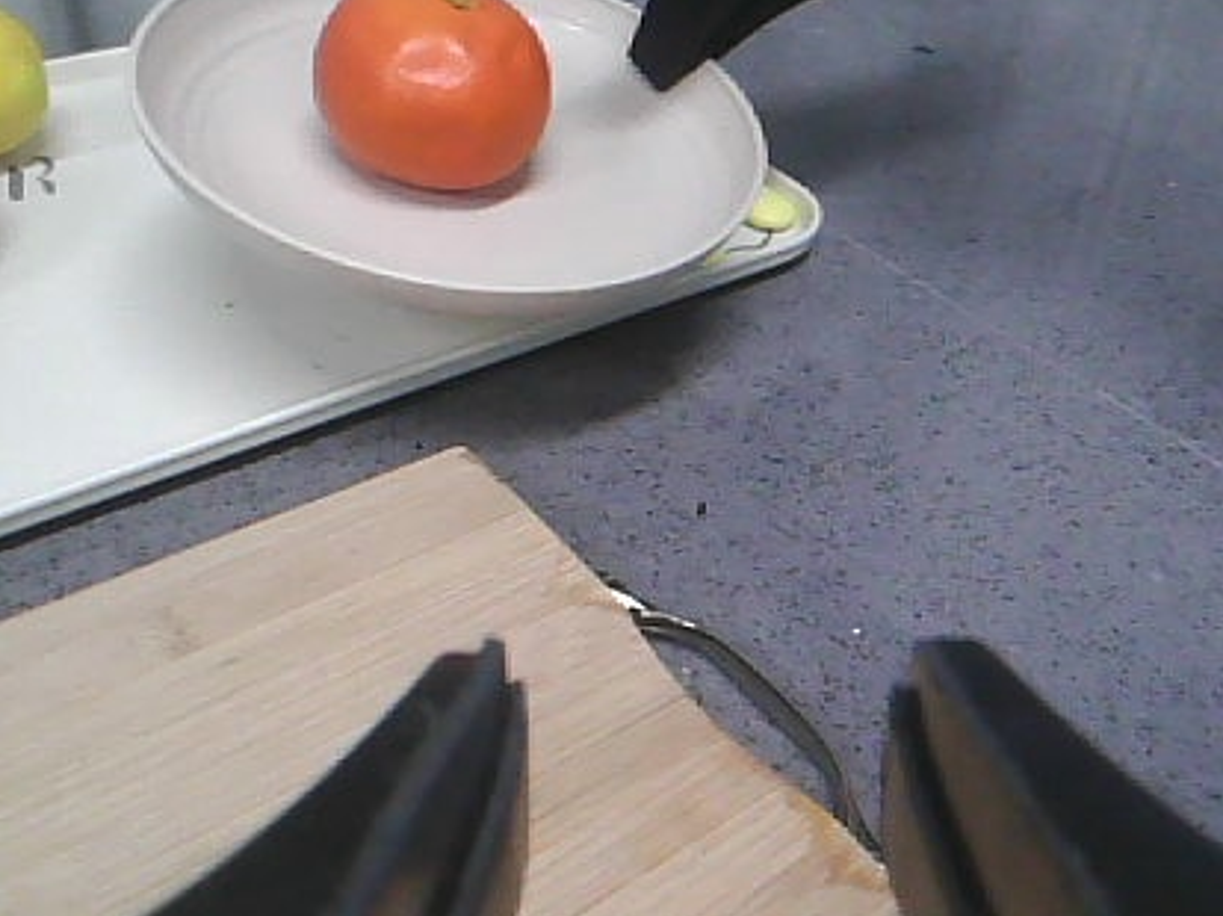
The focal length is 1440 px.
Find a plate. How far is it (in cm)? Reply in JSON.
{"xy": [642, 175], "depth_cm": 49.6}
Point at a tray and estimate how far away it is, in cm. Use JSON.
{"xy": [119, 347], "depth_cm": 46.8}
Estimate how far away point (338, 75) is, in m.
0.439
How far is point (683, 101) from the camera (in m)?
0.517
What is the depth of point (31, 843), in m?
0.308
